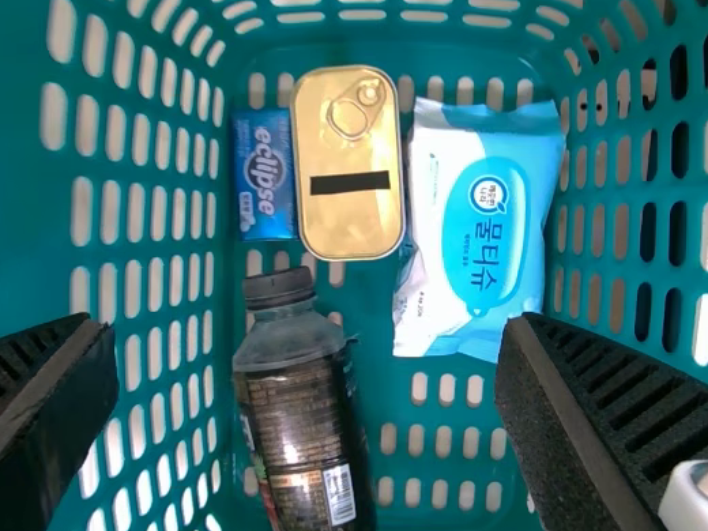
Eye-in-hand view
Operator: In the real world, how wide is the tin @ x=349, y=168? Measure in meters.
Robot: Approx. 0.057 m
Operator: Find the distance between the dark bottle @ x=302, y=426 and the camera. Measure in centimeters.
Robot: Approx. 28.2 cm
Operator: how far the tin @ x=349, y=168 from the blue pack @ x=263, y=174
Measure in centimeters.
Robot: Approx. 5.7 cm
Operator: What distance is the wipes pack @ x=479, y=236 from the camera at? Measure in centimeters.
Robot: Approx. 28.0 cm
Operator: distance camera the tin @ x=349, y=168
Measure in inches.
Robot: Approx. 11.2 in
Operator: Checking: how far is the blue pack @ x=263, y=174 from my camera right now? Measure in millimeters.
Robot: Approx. 312 mm
